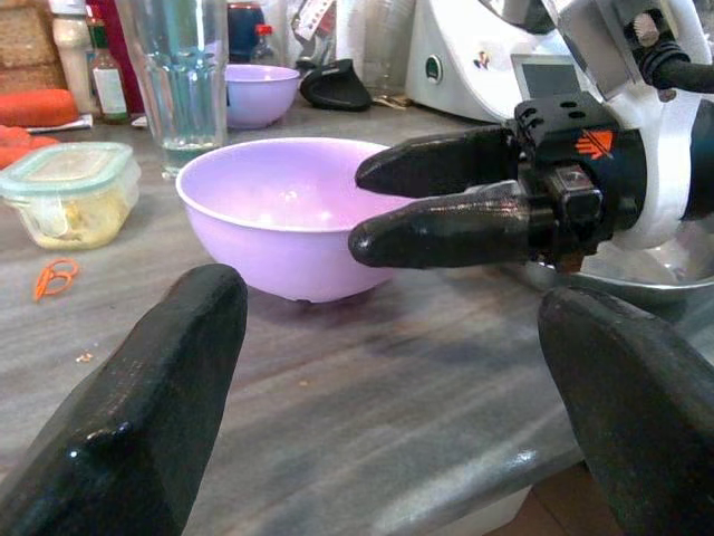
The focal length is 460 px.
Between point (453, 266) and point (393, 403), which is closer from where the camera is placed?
point (453, 266)

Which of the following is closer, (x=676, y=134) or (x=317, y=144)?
(x=676, y=134)

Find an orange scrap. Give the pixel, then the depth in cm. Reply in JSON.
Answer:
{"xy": [51, 277], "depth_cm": 25.4}

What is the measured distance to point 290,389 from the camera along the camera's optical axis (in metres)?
0.189

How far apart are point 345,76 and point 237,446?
61.1 centimetres

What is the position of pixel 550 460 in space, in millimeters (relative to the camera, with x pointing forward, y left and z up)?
(166, -71, -73)

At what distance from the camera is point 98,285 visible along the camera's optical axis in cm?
25.0

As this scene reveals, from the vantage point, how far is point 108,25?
1.685 ft

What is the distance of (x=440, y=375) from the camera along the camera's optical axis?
19.9 centimetres

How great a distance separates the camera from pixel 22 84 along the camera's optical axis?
50.7 cm

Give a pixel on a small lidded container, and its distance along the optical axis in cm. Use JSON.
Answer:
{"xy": [69, 189], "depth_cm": 26.2}

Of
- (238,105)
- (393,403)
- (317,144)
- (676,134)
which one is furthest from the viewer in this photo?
(238,105)

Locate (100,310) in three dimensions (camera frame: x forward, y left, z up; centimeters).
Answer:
(23.0, 13.3, -2.4)

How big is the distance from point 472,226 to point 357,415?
0.286ft

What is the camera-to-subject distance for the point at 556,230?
147 mm

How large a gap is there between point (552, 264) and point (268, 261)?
0.115 metres

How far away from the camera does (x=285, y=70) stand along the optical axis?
1.963 feet

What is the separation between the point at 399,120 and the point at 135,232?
0.436 meters

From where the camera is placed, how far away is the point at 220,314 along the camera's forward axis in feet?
0.270
